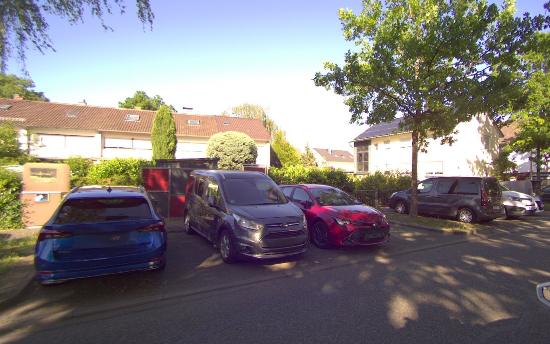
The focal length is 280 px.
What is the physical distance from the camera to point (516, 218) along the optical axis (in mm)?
11491

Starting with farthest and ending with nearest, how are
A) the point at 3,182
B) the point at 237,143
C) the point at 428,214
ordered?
the point at 237,143 > the point at 428,214 > the point at 3,182

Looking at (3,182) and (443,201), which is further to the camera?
(443,201)

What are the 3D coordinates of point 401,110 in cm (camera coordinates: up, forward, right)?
(249, 1149, 508)

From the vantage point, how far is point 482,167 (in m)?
29.1

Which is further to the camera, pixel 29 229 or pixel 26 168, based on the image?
pixel 26 168

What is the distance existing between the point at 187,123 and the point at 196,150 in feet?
9.96

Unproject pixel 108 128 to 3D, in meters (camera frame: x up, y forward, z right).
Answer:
(3.75, 24.05, -14.41)

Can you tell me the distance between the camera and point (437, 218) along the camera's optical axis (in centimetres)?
1049

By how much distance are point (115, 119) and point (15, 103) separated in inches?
331

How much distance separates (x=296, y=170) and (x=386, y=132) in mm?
21755

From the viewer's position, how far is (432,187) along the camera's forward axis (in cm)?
1177

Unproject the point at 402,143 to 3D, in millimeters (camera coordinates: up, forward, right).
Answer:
(3175, 30346, 13430)

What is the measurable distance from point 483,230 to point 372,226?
5.20 metres

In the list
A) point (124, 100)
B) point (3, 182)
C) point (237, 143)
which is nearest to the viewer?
point (3, 182)

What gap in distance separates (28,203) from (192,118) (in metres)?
21.4

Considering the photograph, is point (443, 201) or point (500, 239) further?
point (443, 201)

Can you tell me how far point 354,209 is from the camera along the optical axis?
21.8 ft

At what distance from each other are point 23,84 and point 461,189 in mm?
52910

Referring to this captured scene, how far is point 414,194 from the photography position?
11.0 metres

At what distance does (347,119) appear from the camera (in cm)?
1290

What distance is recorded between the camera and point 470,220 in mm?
10419

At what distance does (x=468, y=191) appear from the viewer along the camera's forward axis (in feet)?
35.2
